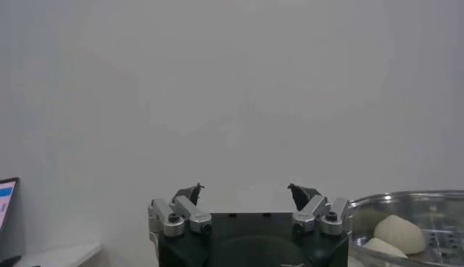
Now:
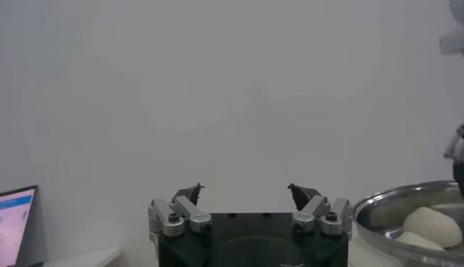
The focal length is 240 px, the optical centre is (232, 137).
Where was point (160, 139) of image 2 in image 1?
[147, 137]
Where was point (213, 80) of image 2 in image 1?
[202, 82]
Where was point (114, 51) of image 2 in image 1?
[105, 48]
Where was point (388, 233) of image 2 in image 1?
[359, 239]
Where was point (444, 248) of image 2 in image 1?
[407, 255]
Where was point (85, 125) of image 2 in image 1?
[71, 119]
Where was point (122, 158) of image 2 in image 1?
[108, 154]
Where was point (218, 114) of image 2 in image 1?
[205, 115]
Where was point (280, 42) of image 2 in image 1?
[269, 49]
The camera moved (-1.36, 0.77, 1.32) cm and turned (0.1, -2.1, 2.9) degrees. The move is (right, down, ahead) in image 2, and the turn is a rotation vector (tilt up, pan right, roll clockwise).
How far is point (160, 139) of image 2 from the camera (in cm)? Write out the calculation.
Match in image 1: (147, 137)
Lens distortion: small
Without the rotation = (147, 137) rotated by (-0.1, 2.1, -2.9) degrees = (157, 141)
Disparity in x = 157 - 160 = -3 px, too small to triangulate
Estimated depth ≈ 67.3 cm
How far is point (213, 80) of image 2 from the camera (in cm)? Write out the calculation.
Match in image 1: (202, 82)
Lens distortion: small
Without the rotation = (202, 82) rotated by (-0.1, 2.1, -2.9) degrees = (208, 84)
Disparity in x = 208 - 213 = -5 px, too small to triangulate
Estimated depth ≈ 65.4 cm
